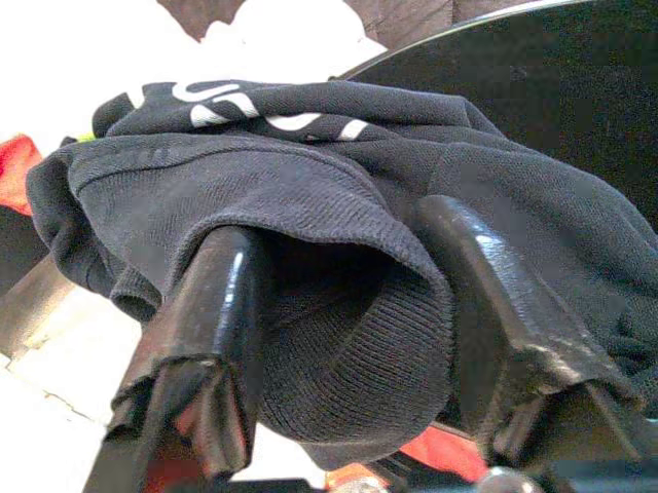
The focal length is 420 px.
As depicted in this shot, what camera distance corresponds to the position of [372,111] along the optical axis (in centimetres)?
14.0

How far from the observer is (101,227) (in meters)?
0.129

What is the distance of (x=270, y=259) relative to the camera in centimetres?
8.7

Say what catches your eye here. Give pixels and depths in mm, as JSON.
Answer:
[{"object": "garment", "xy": [309, 195], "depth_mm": 89}]

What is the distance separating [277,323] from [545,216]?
0.270 ft

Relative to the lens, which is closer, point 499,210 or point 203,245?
point 203,245

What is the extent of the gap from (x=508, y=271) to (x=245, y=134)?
10.4 cm

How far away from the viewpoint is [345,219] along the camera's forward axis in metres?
0.079

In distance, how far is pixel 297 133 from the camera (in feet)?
0.452

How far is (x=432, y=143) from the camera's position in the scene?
13.2 cm

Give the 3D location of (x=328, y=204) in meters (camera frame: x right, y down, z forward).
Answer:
(0.000, -0.007, 0.085)

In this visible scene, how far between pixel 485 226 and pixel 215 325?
0.163ft

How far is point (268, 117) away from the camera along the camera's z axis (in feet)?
0.468

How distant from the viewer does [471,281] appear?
7.0 centimetres

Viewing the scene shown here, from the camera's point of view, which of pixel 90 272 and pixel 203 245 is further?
pixel 90 272

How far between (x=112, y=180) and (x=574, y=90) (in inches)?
12.64

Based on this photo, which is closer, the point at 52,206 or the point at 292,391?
the point at 292,391

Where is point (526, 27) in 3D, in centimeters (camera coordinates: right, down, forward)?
(14.0, -15.3, 29.8)
